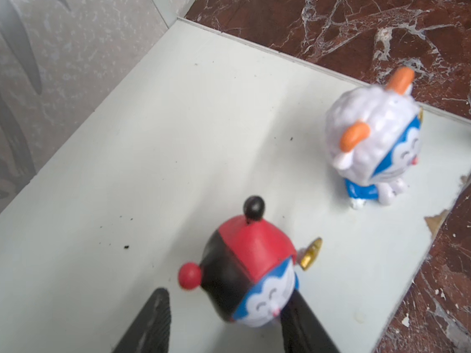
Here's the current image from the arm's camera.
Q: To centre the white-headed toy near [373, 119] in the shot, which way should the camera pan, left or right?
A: Right.
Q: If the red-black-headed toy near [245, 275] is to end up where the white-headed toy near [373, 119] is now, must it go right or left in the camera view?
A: Right.
